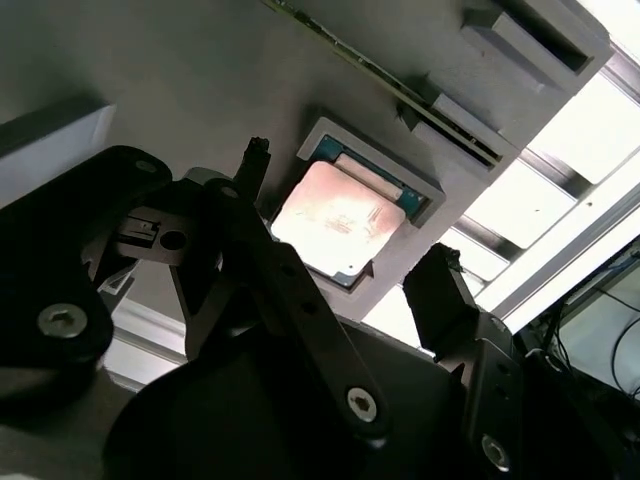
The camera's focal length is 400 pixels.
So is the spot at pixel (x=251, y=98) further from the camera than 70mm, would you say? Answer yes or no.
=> Yes
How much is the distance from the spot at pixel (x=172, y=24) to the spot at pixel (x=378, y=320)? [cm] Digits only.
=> 16.4
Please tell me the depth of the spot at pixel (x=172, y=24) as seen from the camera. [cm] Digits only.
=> 13.5
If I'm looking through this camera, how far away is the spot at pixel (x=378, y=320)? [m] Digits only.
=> 0.214
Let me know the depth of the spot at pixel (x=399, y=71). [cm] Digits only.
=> 13.9
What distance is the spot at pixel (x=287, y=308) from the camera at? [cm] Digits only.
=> 7.6
